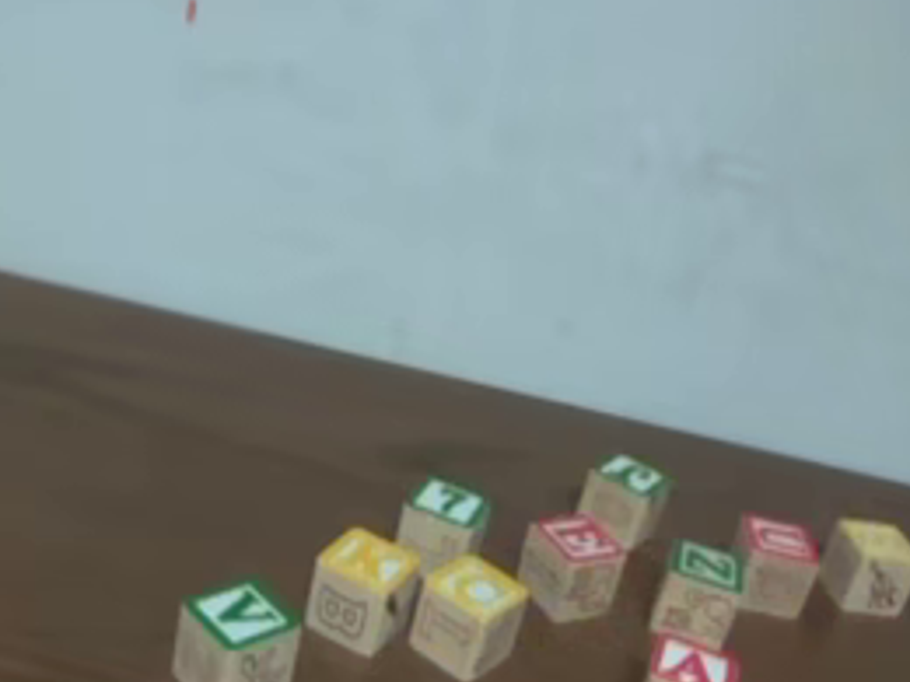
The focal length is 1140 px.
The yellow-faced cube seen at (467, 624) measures 4.0 centimetres across.
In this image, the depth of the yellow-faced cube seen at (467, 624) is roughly 40.6 centimetres.
